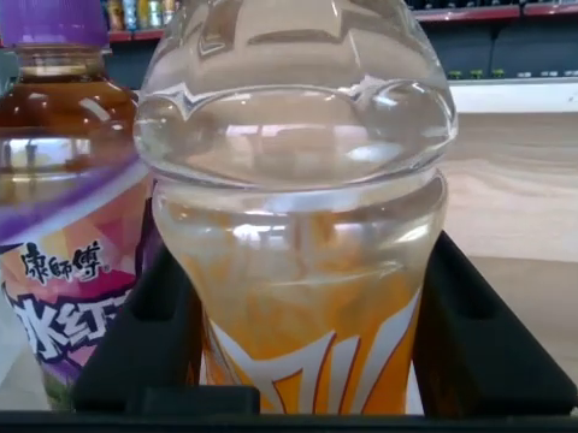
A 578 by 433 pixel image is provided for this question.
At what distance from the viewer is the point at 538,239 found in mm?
408

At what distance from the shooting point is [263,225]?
0.074m

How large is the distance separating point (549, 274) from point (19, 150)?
1.424ft

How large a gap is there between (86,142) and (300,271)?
2.91 inches

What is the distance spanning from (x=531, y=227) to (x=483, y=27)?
1570mm

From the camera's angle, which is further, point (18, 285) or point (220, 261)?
point (18, 285)

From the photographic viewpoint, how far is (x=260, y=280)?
77 millimetres

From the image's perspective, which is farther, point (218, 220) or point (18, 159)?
point (18, 159)

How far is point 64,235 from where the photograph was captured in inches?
4.22

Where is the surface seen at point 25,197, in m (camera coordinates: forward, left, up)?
(0.104, 0.072, 0.005)

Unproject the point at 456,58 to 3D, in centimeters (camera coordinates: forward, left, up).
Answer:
(171.9, -72.5, 68.6)

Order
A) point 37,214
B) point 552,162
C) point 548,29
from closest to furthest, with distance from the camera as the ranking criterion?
point 37,214 → point 552,162 → point 548,29

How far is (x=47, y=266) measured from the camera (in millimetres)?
110

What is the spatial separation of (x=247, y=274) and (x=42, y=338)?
8.7 cm

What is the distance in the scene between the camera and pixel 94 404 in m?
0.062

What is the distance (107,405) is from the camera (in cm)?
6.2

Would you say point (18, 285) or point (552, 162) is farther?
point (552, 162)

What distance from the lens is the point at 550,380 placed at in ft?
0.216

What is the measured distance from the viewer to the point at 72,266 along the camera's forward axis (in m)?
0.112

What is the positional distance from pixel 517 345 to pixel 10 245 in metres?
0.127

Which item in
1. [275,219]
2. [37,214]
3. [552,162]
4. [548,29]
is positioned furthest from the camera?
[548,29]

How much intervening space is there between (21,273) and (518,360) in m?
0.125

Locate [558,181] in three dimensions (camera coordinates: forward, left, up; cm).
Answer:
(38.4, -25.7, 3.4)
